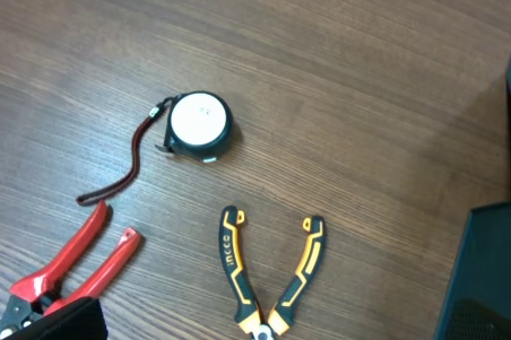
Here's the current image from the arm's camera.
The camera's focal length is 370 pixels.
Prompt: The orange-and-black pliers @ [249, 317] relative to the end effector axis, up/down, as seen from the wrist camera in millimetres?
Response: Down by 150 mm

Prompt: Determine the left-right offset of the red pliers @ [35, 302] from the fingertips. Measure in millimetres.
Response: Left by 185 mm

Prompt: Side of the orange-and-black pliers @ [249, 317] with respect to the end effector: left or right?
Response: Left

Prompt: How far forward of the tool tip is the red pliers @ [35, 302], along the tool axis in millimetres?
Response: 138 mm

Prompt: Forward distance along the tool axis, fingertips to the orange-and-black pliers @ [249, 317] in millimetres?
Response: 144 mm

